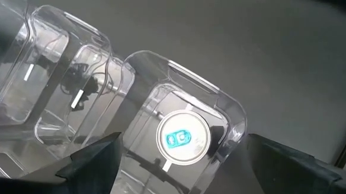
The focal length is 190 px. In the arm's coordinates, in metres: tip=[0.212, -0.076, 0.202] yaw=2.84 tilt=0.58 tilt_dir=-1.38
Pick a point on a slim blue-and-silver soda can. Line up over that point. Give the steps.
Slim blue-and-silver soda can: at (183, 137)
Spot straight below the gripper: (202, 137)
Gap right in the picture ≈ -0.017 m
Gap up in the picture ≈ 0.000 m
Picture right, in the arm's axes = (cos(yaw), sin(yaw)) = (cos(2.84), sin(2.84)) = (-0.955, 0.297)
Picture up, in the arm's axes = (-sin(yaw), cos(yaw)) = (-0.297, -0.955)
Move = gap right × picture right + gap up × picture up = -0.017 × (-0.955, 0.297) + 0.000 × (-0.297, -0.955) = (0.016, -0.005) m
Target = tip + move = (0.212, -0.076) + (0.016, -0.005) = (0.228, -0.081) m
Length of the move = √(0.016² + (-0.005)²) = 0.017 m
Lined up to begin with (within 0.02 m)? 0.017 < 0.02, so yes
